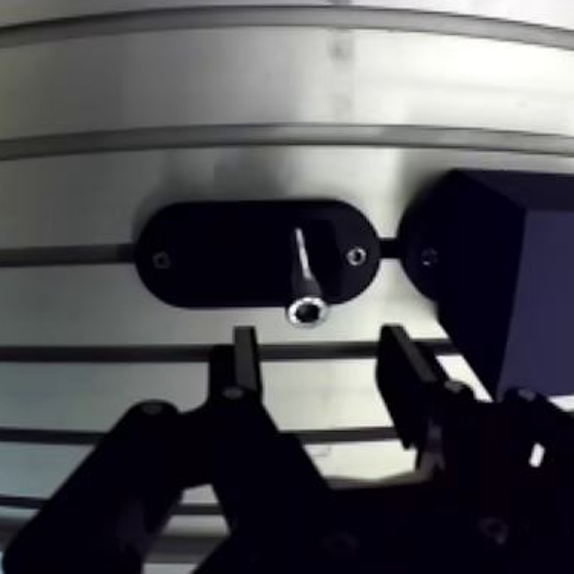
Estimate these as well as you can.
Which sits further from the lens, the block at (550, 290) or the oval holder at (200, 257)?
The oval holder, it's more distant.
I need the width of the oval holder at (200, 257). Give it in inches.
Just about 2in.
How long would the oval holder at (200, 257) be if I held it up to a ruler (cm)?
Roughly 10cm.
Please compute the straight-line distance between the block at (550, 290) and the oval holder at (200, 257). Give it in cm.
I'd say 14cm.
